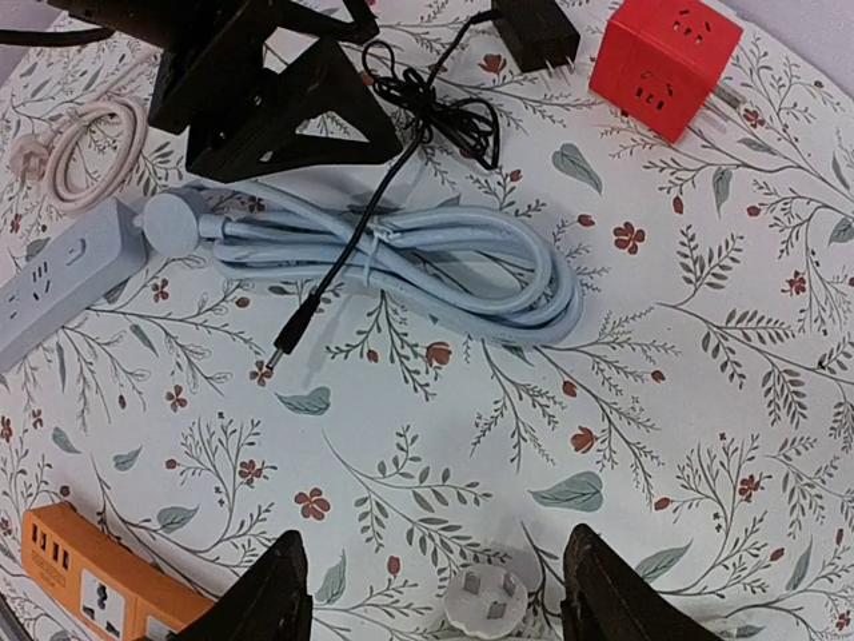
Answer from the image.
(1) Turn the image upside down: which of the white power strip or the plug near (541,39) would now appear lower?
Solution: The plug.
(2) In a horizontally mirrored copy of this shot, the white power strip sits on which side of the plug, right or left?
Solution: Right.
(3) If y coordinates were measured upward from the bottom edge of the photo, which of the white power strip or the plug would have the smaller y?
Solution: The white power strip.
(4) From the camera's spot, on which side of the plug should I tell someone to look for the white power strip, right or left?
Solution: Left.
